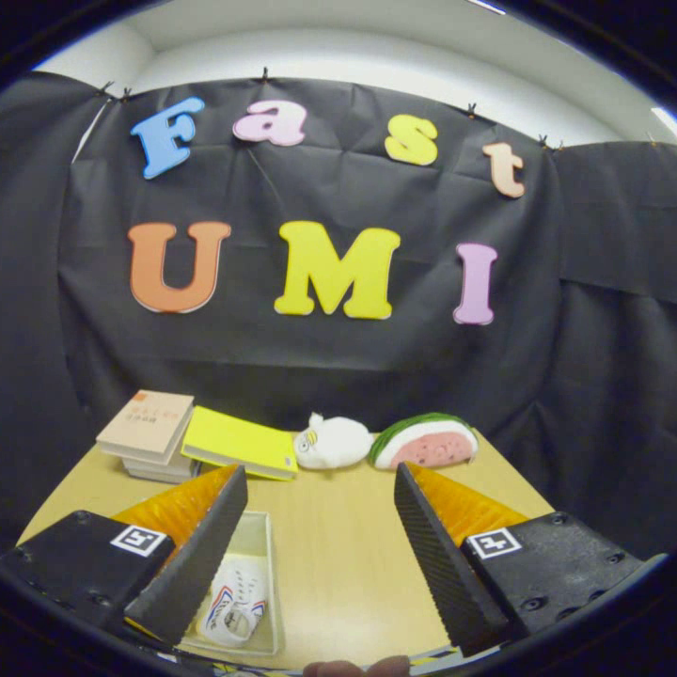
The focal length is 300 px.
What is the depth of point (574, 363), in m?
0.837
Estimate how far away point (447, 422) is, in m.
0.695
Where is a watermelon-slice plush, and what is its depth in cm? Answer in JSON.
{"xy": [426, 442], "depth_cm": 68.2}
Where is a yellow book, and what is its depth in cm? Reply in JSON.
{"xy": [238, 442], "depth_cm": 62.1}
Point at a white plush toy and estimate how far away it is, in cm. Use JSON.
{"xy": [333, 442], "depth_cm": 67.8}
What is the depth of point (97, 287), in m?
0.761
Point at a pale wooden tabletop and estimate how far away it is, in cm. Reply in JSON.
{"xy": [336, 564], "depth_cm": 38.8}
